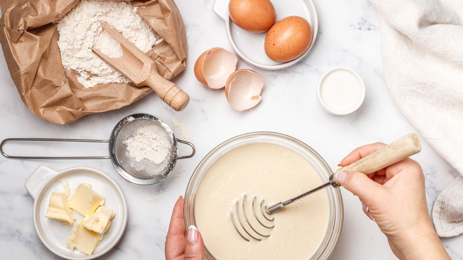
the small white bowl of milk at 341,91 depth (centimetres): 62.7
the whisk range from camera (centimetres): 50.1
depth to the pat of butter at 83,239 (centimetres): 61.4
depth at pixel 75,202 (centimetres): 62.1
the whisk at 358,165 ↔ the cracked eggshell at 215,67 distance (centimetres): 22.1
